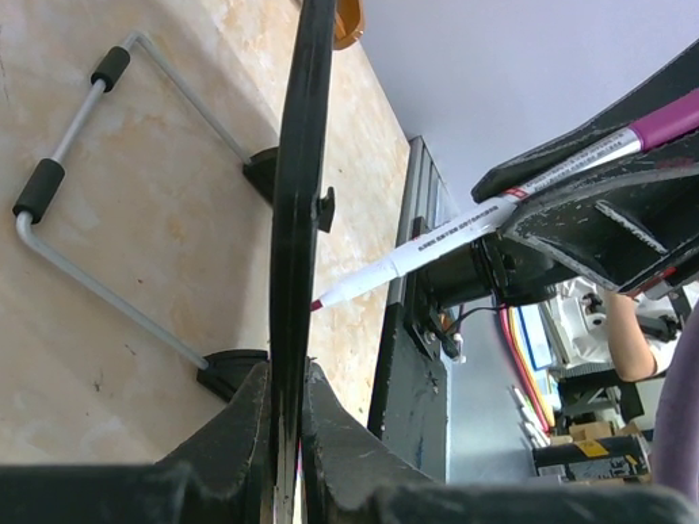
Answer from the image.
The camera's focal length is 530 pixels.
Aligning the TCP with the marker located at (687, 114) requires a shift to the right.
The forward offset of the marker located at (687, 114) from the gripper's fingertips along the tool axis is 88 millimeters.
